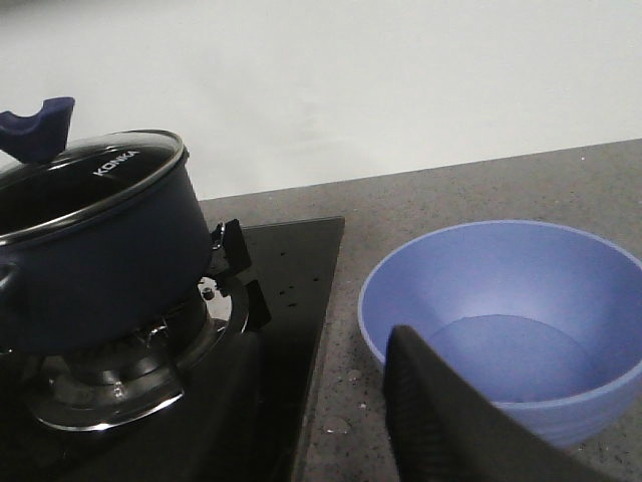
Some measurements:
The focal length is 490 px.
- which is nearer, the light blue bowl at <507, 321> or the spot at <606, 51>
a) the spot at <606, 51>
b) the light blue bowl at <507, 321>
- b)
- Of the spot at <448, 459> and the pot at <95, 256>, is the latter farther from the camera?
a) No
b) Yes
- b)
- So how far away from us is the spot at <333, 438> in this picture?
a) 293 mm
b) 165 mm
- a)
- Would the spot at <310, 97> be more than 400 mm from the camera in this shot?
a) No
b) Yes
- b)
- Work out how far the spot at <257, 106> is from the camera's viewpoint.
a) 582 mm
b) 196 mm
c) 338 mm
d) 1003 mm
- a)
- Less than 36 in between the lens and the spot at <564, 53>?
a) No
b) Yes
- b)
